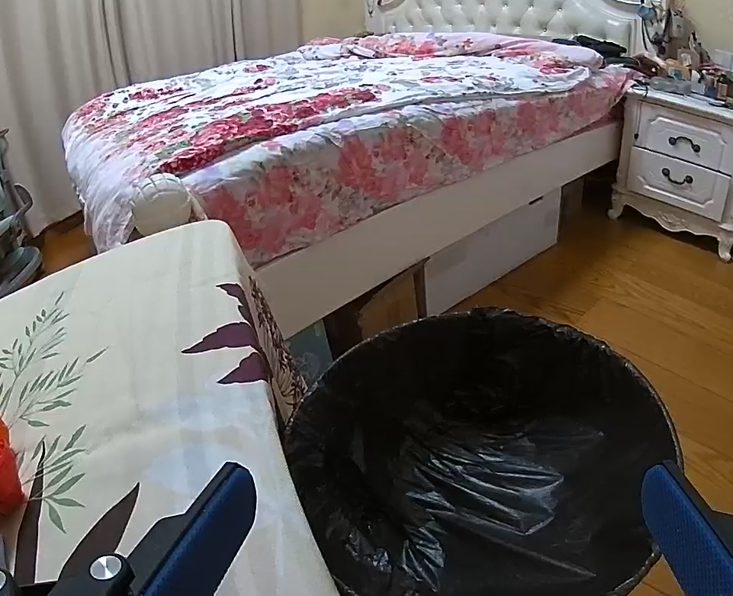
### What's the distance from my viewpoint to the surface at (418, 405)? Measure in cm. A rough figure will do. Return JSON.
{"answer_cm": 41}

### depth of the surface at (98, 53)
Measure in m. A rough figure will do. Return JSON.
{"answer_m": 2.21}

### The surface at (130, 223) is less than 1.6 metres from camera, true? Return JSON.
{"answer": true}

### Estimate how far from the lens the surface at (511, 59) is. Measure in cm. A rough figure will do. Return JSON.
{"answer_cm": 145}

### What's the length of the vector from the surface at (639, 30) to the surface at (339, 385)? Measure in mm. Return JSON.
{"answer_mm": 2054}

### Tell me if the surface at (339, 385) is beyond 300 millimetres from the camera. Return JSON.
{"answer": true}

